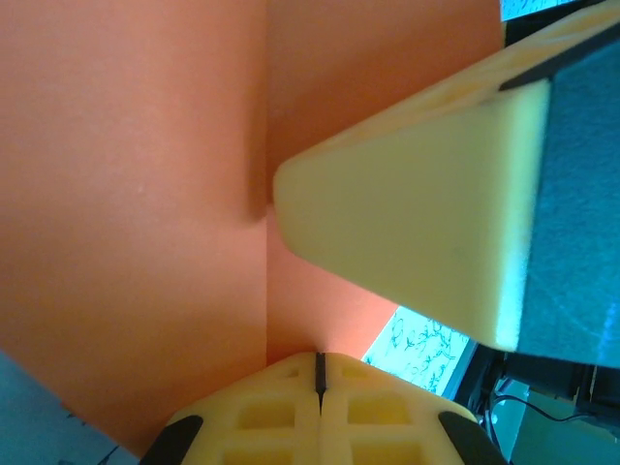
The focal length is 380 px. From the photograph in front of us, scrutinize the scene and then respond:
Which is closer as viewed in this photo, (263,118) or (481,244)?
(481,244)

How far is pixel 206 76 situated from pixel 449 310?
5.3cm

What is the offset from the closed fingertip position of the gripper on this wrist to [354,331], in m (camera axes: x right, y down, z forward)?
(0.009, -0.008, 0.006)

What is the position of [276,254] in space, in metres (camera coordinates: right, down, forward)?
(-0.008, 0.005, 0.081)

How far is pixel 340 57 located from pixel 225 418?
0.228 feet

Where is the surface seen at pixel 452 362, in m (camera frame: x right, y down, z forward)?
(0.098, 0.091, 0.263)

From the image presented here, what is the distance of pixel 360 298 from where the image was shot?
9.8cm

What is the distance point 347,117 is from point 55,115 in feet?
0.17

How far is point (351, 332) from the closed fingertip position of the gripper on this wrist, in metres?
0.01

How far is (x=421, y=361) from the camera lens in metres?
0.21

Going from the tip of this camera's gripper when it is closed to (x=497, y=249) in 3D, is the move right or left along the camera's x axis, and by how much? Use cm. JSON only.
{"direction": "right", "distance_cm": 1.8}

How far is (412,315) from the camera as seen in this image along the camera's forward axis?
18.1cm

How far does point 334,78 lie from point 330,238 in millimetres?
35

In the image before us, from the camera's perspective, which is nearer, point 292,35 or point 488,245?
point 488,245

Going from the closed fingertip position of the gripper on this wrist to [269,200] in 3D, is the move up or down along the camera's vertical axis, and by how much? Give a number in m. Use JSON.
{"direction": "up", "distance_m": 0.041}

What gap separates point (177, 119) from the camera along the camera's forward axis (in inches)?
2.46

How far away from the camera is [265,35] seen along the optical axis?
69 millimetres

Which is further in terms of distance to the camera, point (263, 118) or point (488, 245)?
point (263, 118)

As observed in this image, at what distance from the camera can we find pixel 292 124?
7.5 centimetres

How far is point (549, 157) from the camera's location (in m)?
0.04

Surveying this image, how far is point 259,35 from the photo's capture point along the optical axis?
0.07 m

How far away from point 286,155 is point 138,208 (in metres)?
0.03

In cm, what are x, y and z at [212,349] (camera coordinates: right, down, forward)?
(-2.0, 2.3, 7.6)

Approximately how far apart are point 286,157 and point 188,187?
0.02 metres

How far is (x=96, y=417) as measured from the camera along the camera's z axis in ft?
0.21
